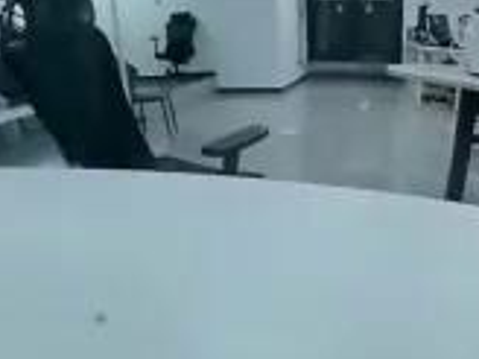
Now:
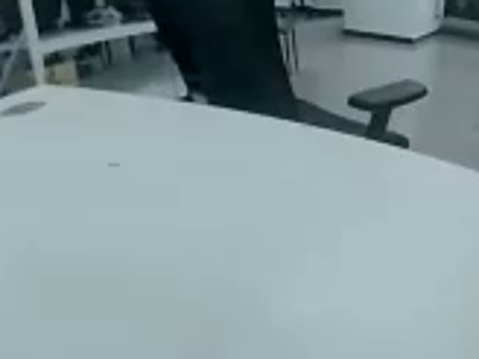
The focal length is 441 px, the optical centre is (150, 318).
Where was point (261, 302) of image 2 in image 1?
[73, 270]
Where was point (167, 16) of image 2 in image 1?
[41, 100]
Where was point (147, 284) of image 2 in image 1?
[8, 274]
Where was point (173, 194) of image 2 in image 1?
[29, 227]
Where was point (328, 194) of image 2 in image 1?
[130, 210]
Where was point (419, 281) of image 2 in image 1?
[174, 245]
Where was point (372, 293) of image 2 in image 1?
[142, 255]
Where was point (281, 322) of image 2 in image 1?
[83, 277]
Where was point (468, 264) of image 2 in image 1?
[212, 230]
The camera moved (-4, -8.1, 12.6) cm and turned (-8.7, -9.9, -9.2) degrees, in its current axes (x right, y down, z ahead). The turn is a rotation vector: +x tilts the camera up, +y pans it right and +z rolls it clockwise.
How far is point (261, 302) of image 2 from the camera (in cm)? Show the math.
Match in image 1: (73, 270)
Lens distortion: small
Without the rotation = (73, 270) rotated by (8.7, 9.9, 9.2) degrees = (163, 196)
Parallax in y = 196 - 302 = -106 px
Pixels from centre = 196 - 318 = -122 px
Depth = (focal length * move down - pixels from centre * move ahead) / parallax = (441 * (-8.1) - (-122) * 12.6) / (-106) = (-3572.1 - (-1537.2)) / (-106) = -2034.9 / (-106) = 19.2 cm
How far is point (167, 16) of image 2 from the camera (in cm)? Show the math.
Match in image 1: (41, 100)
Lens distortion: too large to triangulate
Estimated depth ~ 89.5 cm
